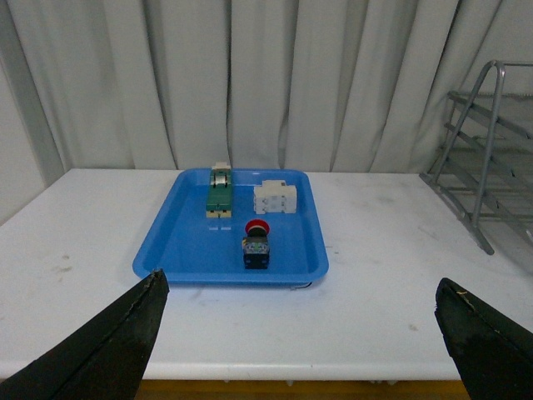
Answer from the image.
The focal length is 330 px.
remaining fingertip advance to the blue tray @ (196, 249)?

Looks like 34.2 cm.

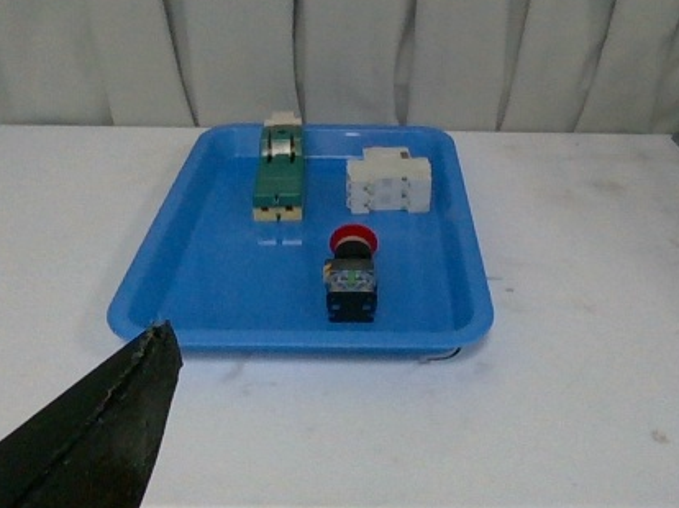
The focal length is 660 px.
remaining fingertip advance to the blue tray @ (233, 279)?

Looks like 34.7 cm.

